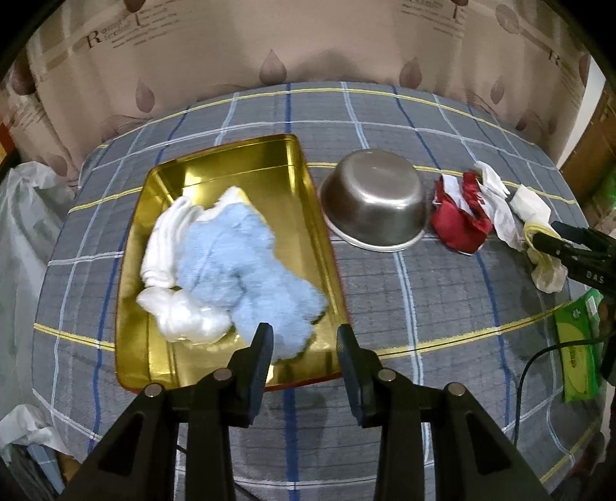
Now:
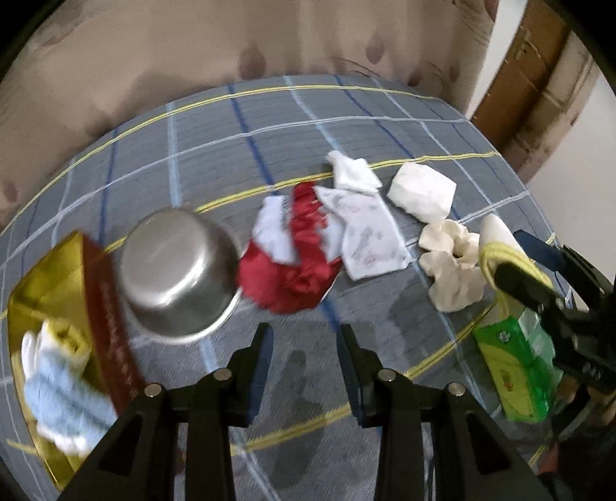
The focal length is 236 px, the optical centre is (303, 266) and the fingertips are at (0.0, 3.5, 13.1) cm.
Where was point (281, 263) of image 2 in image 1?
[465, 212]
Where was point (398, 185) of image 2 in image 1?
[518, 197]
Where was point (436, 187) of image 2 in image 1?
[540, 207]
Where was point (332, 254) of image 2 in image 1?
[491, 220]
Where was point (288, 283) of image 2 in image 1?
[472, 223]
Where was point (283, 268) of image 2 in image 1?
[466, 215]
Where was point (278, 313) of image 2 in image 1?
[452, 249]
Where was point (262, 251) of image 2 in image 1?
[452, 201]
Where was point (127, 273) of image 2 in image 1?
[354, 177]
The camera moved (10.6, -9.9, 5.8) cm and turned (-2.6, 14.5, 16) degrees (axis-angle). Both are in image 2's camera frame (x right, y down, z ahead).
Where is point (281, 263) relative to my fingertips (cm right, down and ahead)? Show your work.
Same point in image 1: (465, 212)
Lens distortion: too large to triangulate
Depth by eye ≈ 16.9 cm
Right of the camera = (x - centre x) * depth / focal length = (281 - 303) * 16.9 / 236 = -1.6 cm
Down from the camera = (y - centre y) * depth / focal length = (263 - 266) * 16.9 / 236 = -0.2 cm
From the fingertips = (right, down, depth) - fingertips = (-1.6, -0.2, 16.9) - (0.0, 3.5, 13.1) = (-1.6, -3.7, 3.8) cm
Between the fingers? no
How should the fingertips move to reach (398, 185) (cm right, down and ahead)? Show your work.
Same point in image 1: (518, 197)
Lens distortion: too large to triangulate
Depth by eye ≈ 22.4 cm
Right of the camera ≈ 10.0 cm
Down from the camera ≈ -8.5 cm
From the fingertips = (right, down, depth) - fingertips = (10.0, -8.5, 22.4) - (0.0, 3.5, 13.1) = (10.0, -12.0, 9.3) cm
Between the fingers? no
